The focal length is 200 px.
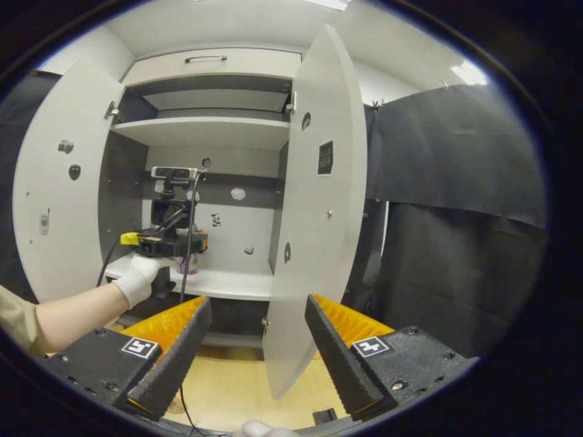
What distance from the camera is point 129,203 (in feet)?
1.52

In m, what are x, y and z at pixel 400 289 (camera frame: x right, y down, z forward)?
(0.564, 0.383, 0.803)

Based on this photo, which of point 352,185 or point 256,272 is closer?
point 352,185

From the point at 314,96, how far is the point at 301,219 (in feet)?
0.74

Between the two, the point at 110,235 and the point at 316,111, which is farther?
the point at 110,235

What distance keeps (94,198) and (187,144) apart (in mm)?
376

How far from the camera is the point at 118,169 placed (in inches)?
14.67

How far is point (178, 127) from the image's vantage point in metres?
0.38

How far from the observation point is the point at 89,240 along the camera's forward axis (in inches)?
10.81

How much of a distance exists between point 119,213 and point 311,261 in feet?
1.87

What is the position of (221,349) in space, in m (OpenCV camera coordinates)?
(-0.223, 0.540, 0.520)

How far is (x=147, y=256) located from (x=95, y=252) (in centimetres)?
24.5

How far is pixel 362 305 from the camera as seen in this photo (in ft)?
3.63

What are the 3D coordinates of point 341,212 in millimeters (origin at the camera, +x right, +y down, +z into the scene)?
(47, -6, 176)

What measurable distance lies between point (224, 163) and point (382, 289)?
1043 mm

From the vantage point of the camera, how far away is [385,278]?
940 mm

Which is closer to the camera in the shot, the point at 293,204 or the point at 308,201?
the point at 308,201

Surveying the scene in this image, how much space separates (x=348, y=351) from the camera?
7.2cm

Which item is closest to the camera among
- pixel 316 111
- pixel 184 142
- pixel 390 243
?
pixel 316 111

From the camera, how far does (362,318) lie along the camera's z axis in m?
0.10

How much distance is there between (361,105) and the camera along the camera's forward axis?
15.5 centimetres

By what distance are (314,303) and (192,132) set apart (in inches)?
20.87

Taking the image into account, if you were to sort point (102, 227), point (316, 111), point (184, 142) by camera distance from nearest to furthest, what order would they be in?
point (316, 111) < point (102, 227) < point (184, 142)
